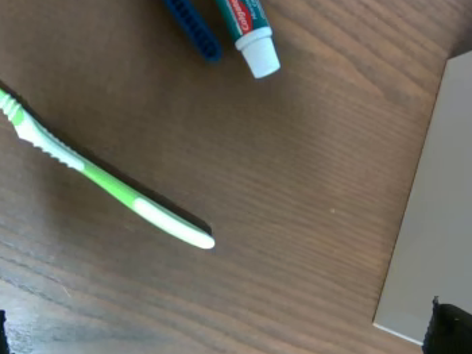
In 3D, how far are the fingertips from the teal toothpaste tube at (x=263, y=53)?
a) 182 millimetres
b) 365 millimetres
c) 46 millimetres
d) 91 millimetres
a
